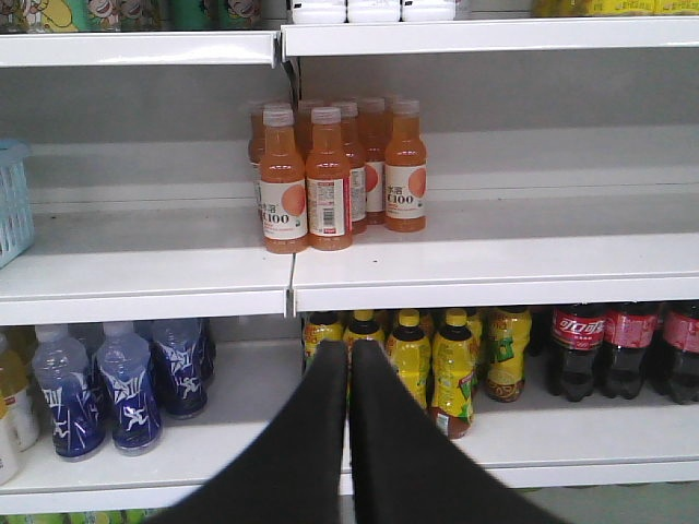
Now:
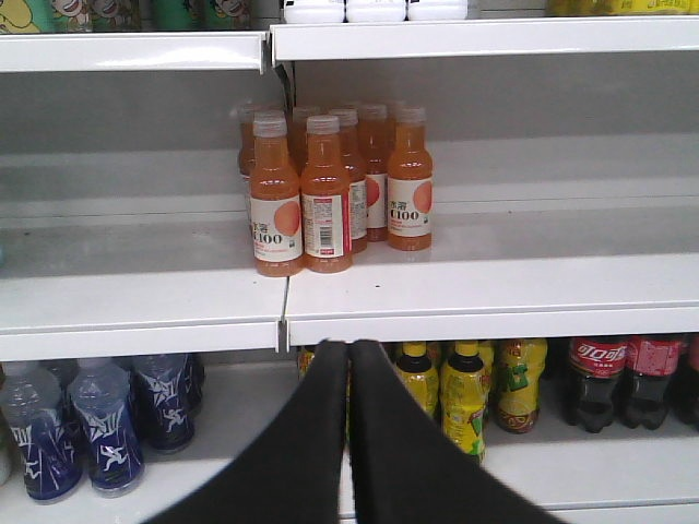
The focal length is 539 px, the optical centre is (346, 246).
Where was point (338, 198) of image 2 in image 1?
[339, 181]
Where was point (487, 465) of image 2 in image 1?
[476, 430]
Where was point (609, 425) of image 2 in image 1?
[590, 395]
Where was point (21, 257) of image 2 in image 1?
[50, 237]
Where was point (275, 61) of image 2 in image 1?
[285, 57]
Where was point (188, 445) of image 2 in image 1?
[201, 412]
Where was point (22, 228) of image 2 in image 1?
[48, 213]
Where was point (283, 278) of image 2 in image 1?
[289, 255]
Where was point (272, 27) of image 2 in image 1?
[282, 27]
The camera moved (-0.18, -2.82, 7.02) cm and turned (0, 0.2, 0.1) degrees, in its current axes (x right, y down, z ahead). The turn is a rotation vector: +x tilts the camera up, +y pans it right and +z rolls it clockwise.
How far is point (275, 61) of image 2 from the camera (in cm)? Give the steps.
In image 1: (285, 57)
Lens distortion: small
Without the rotation = (285, 57) rotated by (0, -0.2, -0.1) degrees = (283, 57)
Disparity in x = 283 - 275 = 8 px, too small to triangulate
Estimated depth ~ 48.0 cm
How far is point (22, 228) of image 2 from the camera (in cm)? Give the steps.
In image 1: (48, 213)
Lens distortion: small
Without the rotation = (48, 213) rotated by (0, -0.2, -0.1) degrees = (45, 213)
Disparity in x = 45 - 22 = 23 px
Pixels from centre = 45 - 346 = -301 px
Depth = (focal length * move right - pixels from centre * move ahead) / disparity = (539 * (-0.18) - (-301) * 7.02) / 23 = (-97.02 - (-2113.02)) / 23 = 2016 / 23 = 87.7 cm
